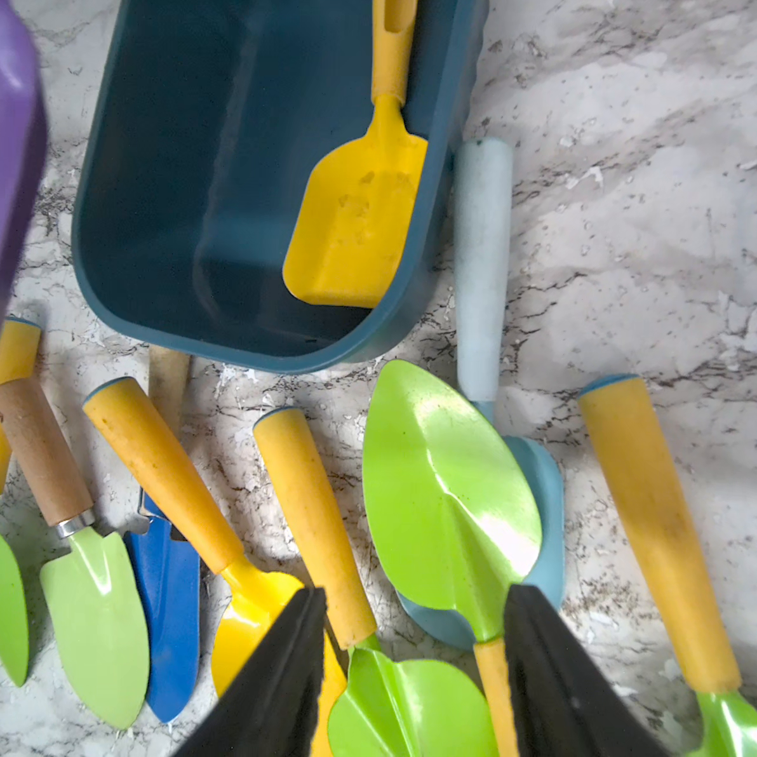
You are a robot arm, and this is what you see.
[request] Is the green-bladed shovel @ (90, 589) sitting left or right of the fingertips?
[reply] Easy: left.
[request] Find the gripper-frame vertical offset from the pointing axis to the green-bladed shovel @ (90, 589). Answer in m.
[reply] You'd move 0.126 metres down.
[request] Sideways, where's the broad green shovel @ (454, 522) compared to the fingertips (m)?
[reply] Probably 0.021 metres to the right.
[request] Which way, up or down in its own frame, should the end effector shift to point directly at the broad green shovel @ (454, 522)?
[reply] You'd move down.
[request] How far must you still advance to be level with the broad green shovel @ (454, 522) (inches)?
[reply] 3.0 inches more.
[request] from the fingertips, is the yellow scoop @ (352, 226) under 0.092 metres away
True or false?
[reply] false
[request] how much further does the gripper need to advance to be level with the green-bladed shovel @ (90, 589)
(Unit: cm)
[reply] 10.4 centimetres more.
